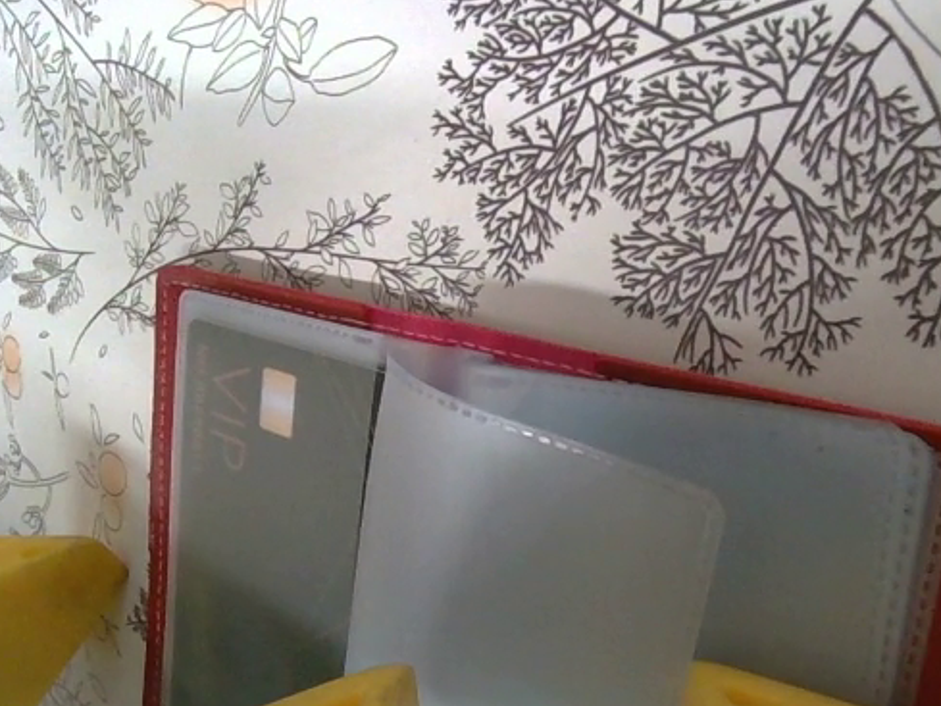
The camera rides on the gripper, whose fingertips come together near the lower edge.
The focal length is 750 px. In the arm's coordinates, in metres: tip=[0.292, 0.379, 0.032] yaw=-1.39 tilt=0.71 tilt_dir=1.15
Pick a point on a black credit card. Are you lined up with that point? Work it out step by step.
Black credit card: at (272, 435)
Going straight down, the gripper lands at: (558, 686)
Offset right in the image ≈ -0.062 m
Offset up in the image ≈ 0.030 m
Image right, in the arm's axes = (cos(yaw), sin(yaw)) = (cos(-1.39), sin(-1.39)) = (0.180, -0.984)
Image up, in the arm's axes = (-sin(yaw), cos(yaw)) = (0.984, 0.180)
Move = offset right · image right + offset up · image up = -0.062 · (0.180, -0.984) + 0.030 · (0.984, 0.180) = (0.018, 0.066) m
New position = tip + move = (0.292, 0.379) + (0.018, 0.066) = (0.310, 0.445) m
Length of the move = √(0.018² + 0.066²) = 0.068 m
Lined up (within 0.02 m)? 0.068 ≥ 0.02, so no
